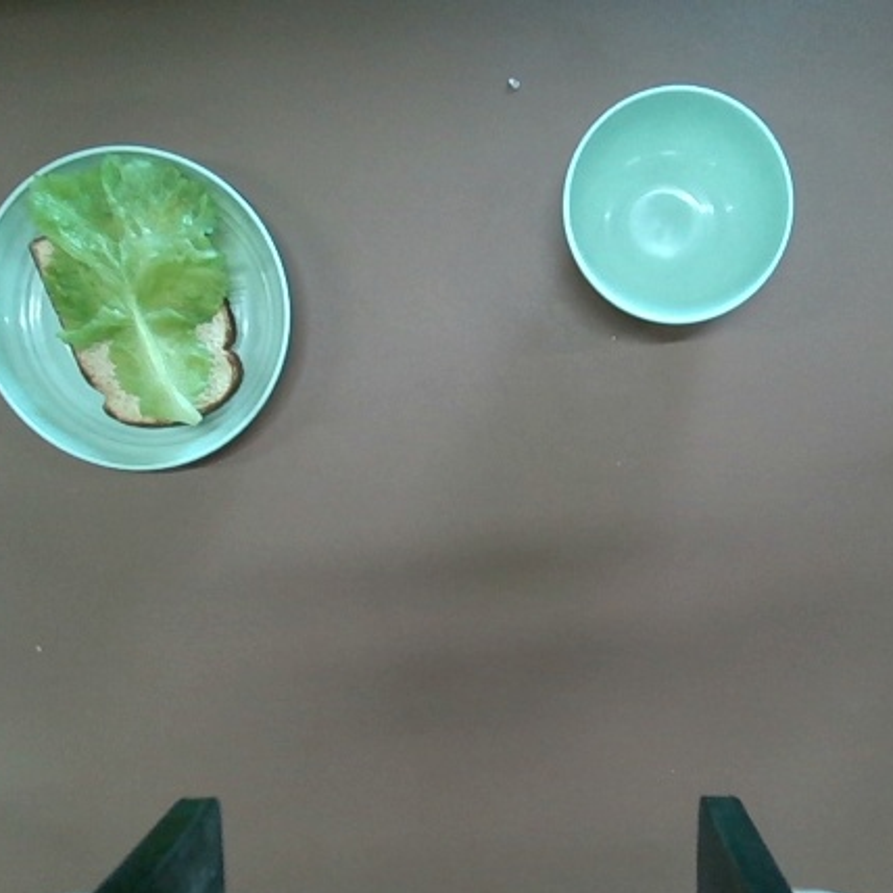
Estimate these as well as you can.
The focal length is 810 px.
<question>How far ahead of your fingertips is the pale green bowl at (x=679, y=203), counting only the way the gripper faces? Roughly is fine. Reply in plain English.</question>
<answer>That'd be 358 mm.</answer>
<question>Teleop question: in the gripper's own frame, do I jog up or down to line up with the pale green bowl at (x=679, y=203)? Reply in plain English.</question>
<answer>You'd move up.</answer>
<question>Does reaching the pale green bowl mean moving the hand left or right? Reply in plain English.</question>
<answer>My answer: right.</answer>
